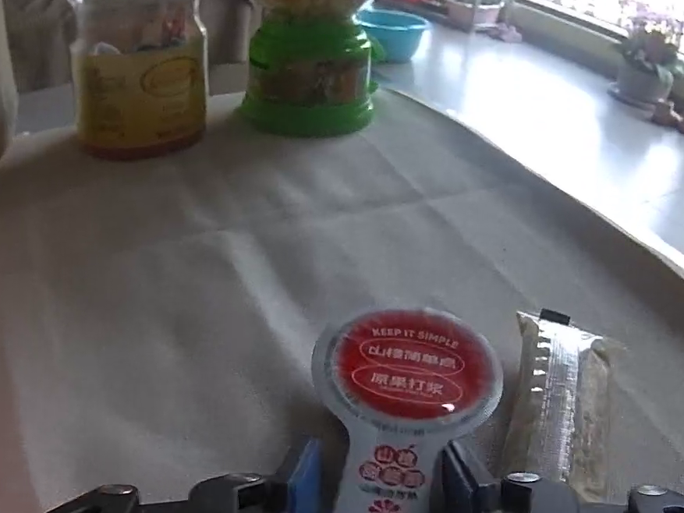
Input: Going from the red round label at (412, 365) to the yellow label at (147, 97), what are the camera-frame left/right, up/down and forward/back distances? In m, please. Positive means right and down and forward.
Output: [-0.13, -0.13, +0.11]
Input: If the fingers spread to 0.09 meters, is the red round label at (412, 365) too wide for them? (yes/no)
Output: no
